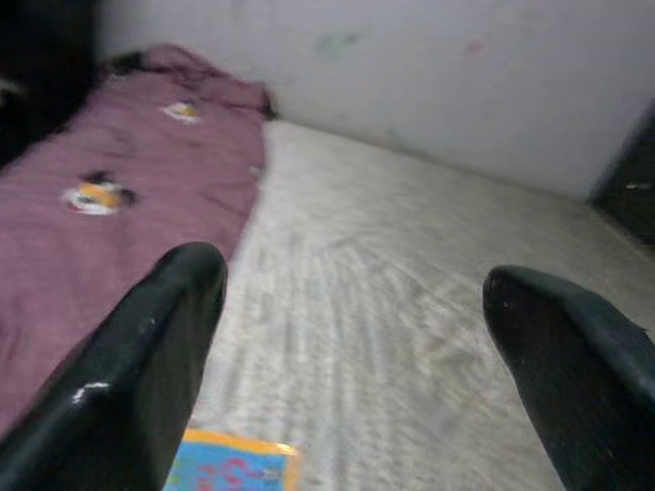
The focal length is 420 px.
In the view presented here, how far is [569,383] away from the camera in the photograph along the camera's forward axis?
7.0 centimetres

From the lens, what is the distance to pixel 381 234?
0.922 m

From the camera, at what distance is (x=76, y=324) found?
45.4 centimetres

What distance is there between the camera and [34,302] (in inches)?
17.01

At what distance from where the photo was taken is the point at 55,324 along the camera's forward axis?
429mm

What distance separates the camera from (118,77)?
1150 mm

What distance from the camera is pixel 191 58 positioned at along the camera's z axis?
1.241 m

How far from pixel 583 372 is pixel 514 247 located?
110.8 centimetres

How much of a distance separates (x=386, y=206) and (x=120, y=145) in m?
0.623

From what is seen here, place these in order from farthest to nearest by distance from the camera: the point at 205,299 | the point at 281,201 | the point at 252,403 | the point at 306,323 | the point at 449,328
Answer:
the point at 281,201 > the point at 449,328 > the point at 306,323 > the point at 252,403 > the point at 205,299

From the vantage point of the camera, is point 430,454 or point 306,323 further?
point 306,323

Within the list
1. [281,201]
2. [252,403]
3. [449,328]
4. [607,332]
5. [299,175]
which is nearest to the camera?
[607,332]

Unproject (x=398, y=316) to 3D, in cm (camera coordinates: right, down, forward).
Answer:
(11.6, 12.1, 70.4)

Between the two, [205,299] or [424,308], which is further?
[424,308]

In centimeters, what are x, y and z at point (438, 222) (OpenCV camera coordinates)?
(27.9, -5.8, 106.9)

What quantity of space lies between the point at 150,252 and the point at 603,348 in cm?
64.2

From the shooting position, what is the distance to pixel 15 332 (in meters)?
0.401

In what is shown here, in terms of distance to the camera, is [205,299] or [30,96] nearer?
[205,299]

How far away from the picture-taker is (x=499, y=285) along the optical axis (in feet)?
0.316

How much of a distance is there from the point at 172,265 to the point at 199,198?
2.443 feet

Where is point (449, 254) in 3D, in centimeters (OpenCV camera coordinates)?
(27.1, 2.0, 94.2)

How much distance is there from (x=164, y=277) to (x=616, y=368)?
7.6cm

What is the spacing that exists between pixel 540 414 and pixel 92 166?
88.2 centimetres
